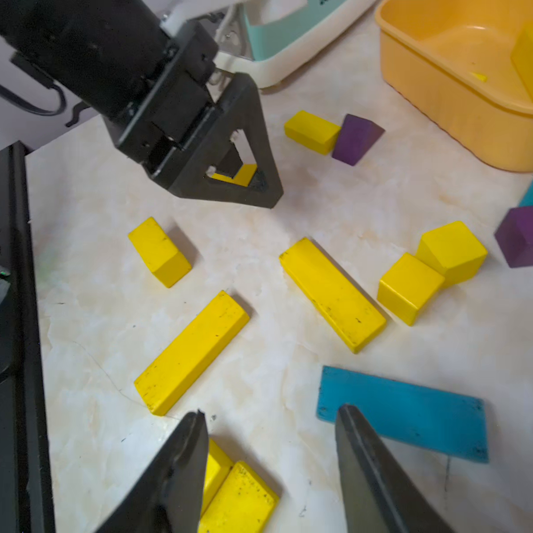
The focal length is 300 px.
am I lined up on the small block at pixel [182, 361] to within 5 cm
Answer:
nope
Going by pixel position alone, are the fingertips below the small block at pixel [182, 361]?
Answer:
Yep.
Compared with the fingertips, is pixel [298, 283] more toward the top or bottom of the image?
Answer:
Top.
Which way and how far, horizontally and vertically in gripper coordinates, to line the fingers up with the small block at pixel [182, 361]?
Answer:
Left by 2.6 in, then down by 2.9 in.
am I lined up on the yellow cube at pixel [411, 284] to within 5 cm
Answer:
nope
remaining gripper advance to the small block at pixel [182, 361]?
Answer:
About 3.9 in.
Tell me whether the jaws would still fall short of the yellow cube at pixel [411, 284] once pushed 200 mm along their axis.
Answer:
nope
